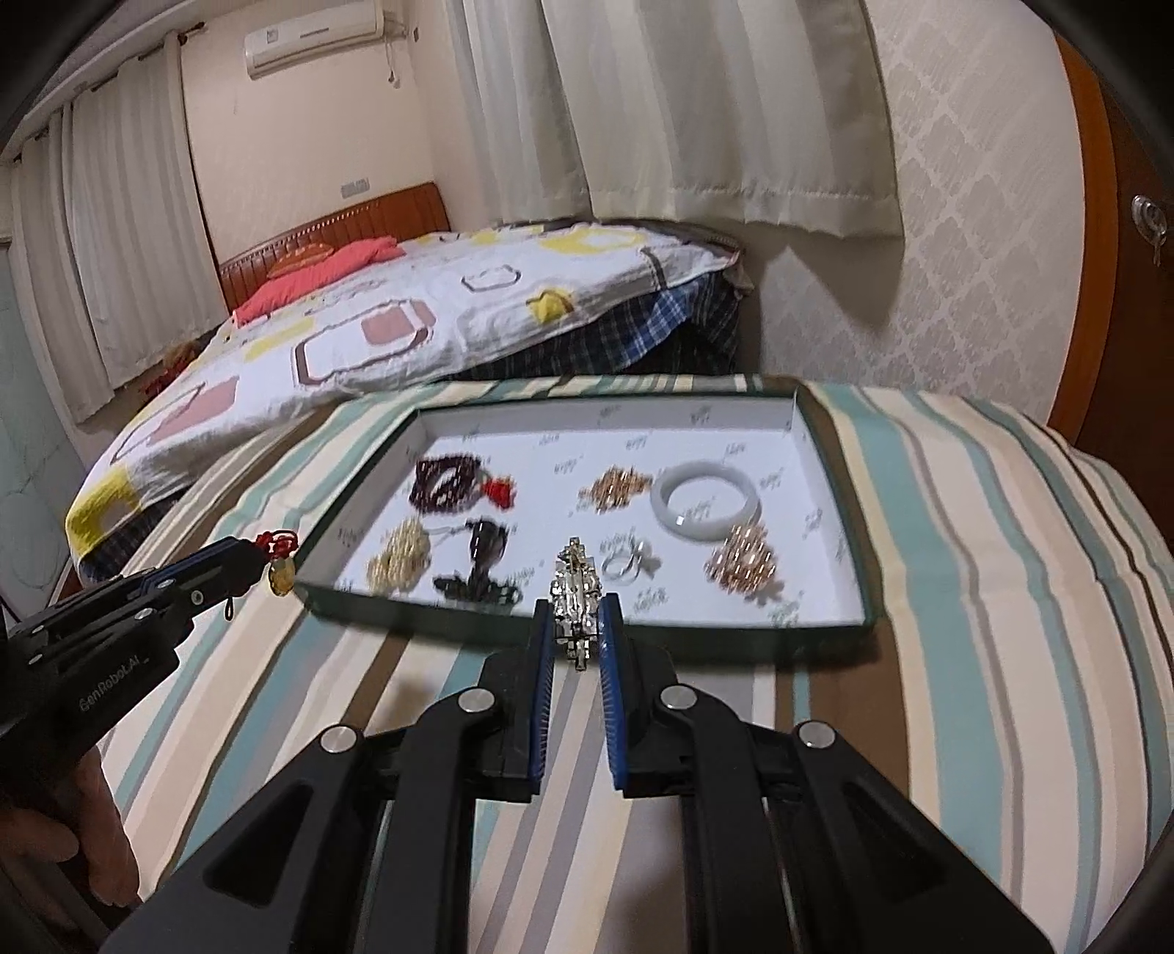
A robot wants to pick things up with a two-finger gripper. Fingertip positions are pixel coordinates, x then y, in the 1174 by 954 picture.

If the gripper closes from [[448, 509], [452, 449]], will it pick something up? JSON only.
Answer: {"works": false, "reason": "slips"}

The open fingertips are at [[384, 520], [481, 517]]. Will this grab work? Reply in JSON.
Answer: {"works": false, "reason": "misses"}

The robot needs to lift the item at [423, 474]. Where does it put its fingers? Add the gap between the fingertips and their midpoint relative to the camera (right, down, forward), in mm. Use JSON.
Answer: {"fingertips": [[405, 489], [492, 478]], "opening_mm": 76, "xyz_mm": [-98, -15, 340]}

